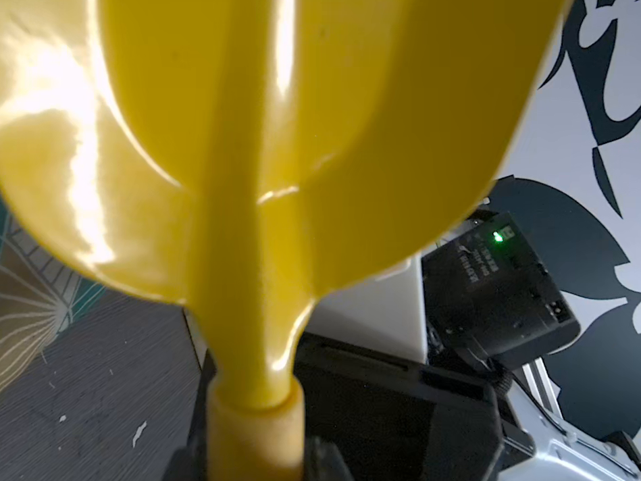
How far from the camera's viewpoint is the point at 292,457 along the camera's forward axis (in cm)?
8.2

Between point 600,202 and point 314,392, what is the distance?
0.731 meters

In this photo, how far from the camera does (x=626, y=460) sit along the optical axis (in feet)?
1.365

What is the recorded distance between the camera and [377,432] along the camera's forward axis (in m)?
0.161

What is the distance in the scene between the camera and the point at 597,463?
14.76 inches

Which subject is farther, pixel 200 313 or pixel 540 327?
pixel 540 327

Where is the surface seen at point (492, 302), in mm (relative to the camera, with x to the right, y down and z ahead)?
(74, 26, 221)

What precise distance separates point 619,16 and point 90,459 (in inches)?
34.49

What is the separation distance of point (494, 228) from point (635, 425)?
28.55 inches

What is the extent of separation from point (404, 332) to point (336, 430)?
0.040 metres

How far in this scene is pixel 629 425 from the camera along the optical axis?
0.783 m

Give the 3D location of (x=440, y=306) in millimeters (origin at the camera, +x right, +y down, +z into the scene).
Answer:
(54, 28, 225)

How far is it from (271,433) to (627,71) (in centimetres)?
83.5

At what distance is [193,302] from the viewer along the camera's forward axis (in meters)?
0.077

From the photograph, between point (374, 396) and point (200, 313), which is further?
point (374, 396)

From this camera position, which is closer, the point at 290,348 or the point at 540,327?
the point at 290,348

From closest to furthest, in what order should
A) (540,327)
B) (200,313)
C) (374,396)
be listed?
(200,313) → (374,396) → (540,327)

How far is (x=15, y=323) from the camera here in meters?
0.229

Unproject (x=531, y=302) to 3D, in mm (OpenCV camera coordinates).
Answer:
(91, 25, 221)

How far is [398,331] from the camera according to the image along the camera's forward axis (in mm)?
171

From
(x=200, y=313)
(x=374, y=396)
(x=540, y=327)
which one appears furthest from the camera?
(x=540, y=327)

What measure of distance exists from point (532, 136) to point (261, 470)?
0.781 meters

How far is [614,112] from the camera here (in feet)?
2.440
